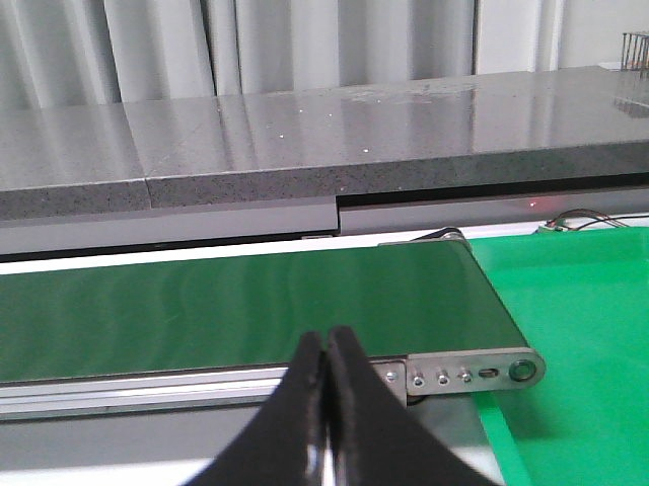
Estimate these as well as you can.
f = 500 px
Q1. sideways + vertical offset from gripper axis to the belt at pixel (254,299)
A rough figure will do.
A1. left by 6 cm / down by 11 cm

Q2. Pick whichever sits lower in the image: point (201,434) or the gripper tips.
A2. point (201,434)

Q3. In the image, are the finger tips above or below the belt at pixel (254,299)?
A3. below

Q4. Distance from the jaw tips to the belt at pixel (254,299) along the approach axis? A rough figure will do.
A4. about 23 cm

